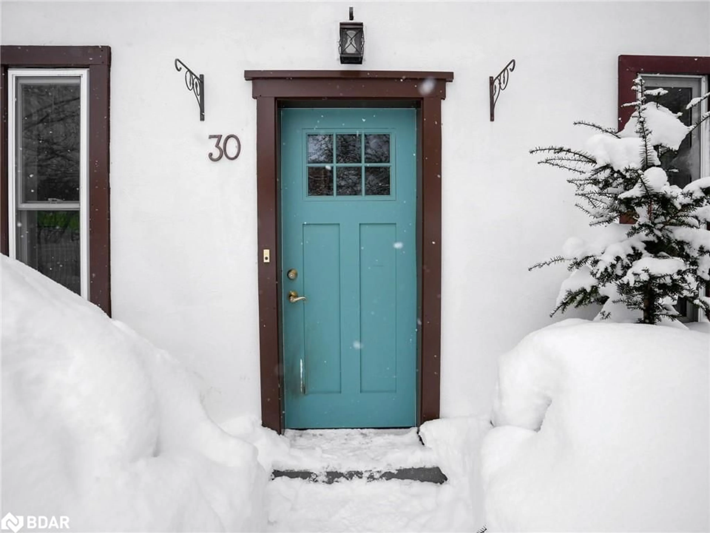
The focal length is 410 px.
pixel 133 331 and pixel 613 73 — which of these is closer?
pixel 133 331

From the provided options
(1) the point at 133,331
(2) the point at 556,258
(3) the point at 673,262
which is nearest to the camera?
(1) the point at 133,331

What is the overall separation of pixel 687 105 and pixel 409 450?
3.01 metres

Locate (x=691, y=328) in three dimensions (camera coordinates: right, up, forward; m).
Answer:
(1.99, -0.37, 2.43)

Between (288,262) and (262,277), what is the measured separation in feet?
0.88

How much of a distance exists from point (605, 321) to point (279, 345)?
7.10 feet

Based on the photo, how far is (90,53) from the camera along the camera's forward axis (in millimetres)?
2867

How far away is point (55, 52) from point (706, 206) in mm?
4201

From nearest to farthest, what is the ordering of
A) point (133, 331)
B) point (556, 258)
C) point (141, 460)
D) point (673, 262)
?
point (141, 460), point (133, 331), point (673, 262), point (556, 258)

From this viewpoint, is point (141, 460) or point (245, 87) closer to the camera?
point (141, 460)

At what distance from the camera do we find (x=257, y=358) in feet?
9.82

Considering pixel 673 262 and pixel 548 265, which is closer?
pixel 673 262

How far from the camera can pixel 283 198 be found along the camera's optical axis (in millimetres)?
3111

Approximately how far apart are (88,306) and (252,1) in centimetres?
240

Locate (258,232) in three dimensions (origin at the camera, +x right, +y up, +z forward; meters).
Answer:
(-0.69, 0.24, 2.93)

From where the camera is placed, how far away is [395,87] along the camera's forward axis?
2.90 m

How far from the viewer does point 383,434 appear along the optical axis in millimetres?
3100

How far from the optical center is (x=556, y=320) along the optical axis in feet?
9.94

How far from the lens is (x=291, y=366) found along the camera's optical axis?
316 centimetres

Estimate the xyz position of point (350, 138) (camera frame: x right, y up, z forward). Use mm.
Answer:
(-36, 970, 3125)

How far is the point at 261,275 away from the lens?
9.66ft

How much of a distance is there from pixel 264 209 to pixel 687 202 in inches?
98.5

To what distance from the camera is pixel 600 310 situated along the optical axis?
2.95m
